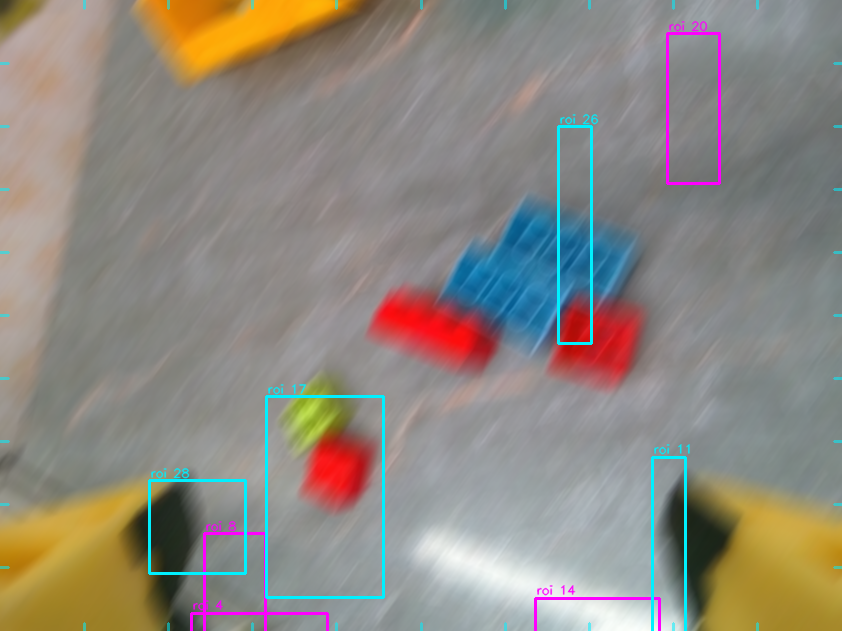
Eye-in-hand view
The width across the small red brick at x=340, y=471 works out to 3.8 centimetres.
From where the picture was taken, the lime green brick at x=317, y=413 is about 32.0 centimetres away.
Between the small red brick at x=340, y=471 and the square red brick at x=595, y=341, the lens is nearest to the square red brick.
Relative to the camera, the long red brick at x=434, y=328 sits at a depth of 27.7 centimetres.
